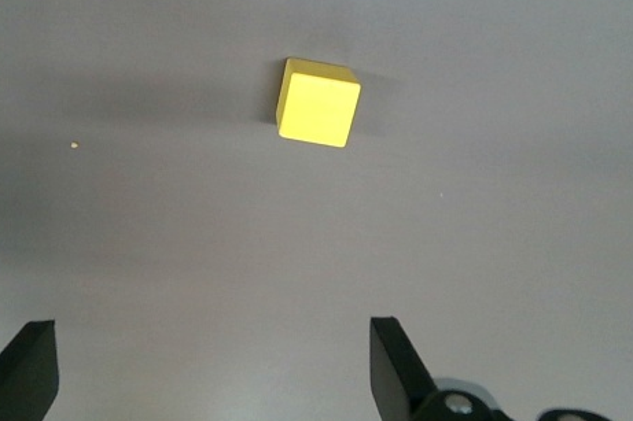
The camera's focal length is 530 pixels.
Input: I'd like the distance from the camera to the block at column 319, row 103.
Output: around 37cm
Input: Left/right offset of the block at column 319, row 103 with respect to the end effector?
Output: right 6cm
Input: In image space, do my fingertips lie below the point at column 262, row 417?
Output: no
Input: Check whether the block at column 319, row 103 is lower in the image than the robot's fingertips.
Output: no
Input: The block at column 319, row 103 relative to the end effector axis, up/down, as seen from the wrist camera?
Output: up 6cm
